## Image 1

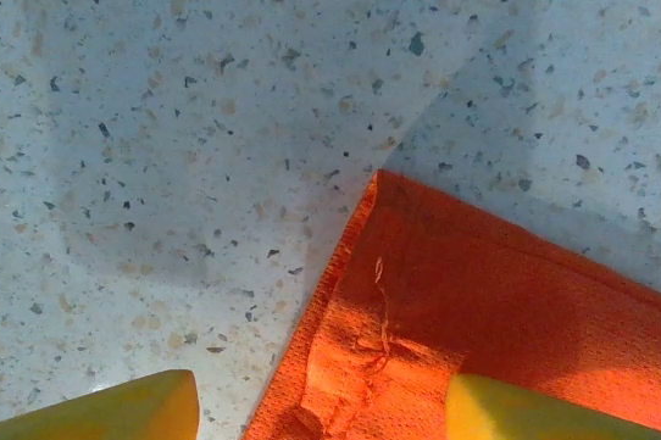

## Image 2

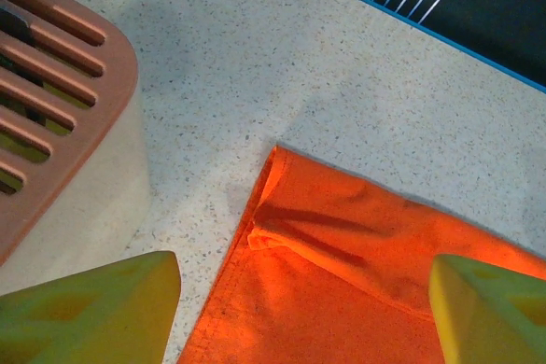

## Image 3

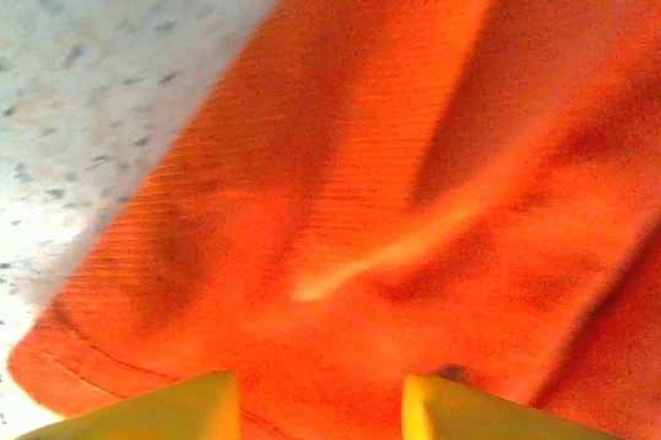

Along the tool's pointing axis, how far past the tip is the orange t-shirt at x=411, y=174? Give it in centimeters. 3.6 centimetres.
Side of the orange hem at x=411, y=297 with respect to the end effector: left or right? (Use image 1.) Right.
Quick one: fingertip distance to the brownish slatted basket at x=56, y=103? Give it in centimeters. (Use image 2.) 10.3 centimetres.
